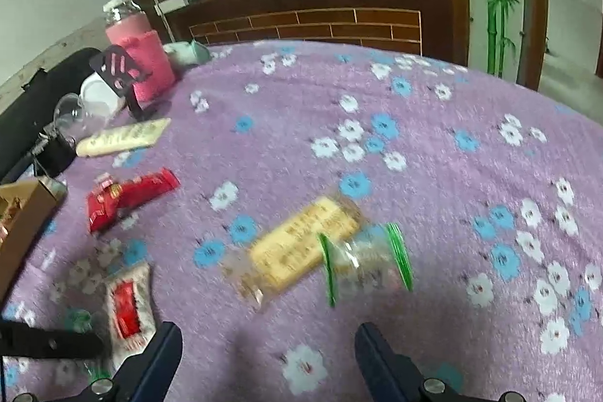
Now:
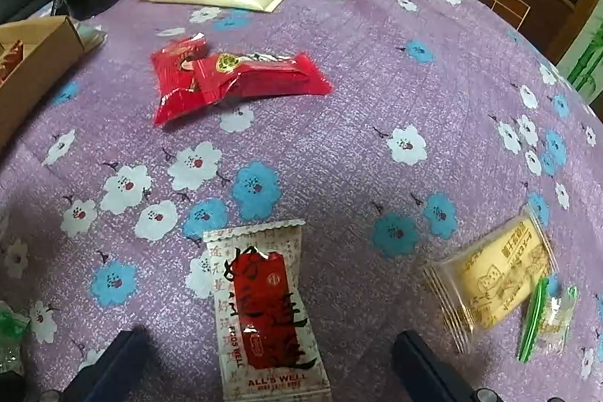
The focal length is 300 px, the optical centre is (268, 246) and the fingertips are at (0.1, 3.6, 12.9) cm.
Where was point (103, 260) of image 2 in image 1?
[68, 309]
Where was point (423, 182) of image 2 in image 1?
[231, 214]
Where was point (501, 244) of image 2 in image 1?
[285, 227]
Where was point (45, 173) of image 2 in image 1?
[41, 273]
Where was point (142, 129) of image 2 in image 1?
[86, 240]
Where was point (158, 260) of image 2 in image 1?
[92, 301]
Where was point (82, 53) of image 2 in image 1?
[56, 202]
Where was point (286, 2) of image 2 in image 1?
[165, 131]
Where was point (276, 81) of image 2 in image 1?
[143, 192]
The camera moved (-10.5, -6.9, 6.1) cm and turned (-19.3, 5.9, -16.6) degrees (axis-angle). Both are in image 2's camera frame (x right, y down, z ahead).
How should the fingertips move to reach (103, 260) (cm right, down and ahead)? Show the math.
Same point in image 1: (68, 309)
Lens distortion: significant, but it mostly cancels in the depth
Without the rotation = (68, 309) rotated by (19.3, -5.9, 16.6) degrees = (20, 138)
Disparity in y = 138 − 260 = -122 px
Pixels from centre = 138 − 246 = -108 px
Depth = (focal length × move down − pixels from centre × move ahead) ÷ disparity = (300 × (-6.9) − (-108) × 6.1) ÷ (-122) = (-2070 − (-658.8)) ÷ (-122) = -1411.2 ÷ (-122) = 11.6 cm
Right of the camera ≈ -7.1 cm
Down from the camera ≈ 0.6 cm
From the fingertips = (right, down, depth) − fingertips = (-7.1, 0.6, 11.6) − (0.1, 3.6, 12.9) = (-7.2, -3.0, -1.3) cm
Would closing now pinch that exact spot? no
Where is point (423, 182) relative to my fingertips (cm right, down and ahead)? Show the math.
Same point in image 1: (231, 214)
Lens distortion: too large to triangulate
Depth ≈ 12.8 cm
Right of the camera ≈ 7.5 cm
Down from the camera ≈ -3.0 cm
From the fingertips = (right, down, depth) − fingertips = (7.5, -3.0, 12.8) − (0.1, 3.6, 12.9) = (7.4, -6.6, -0.1) cm
Would closing now pinch that exact spot? no
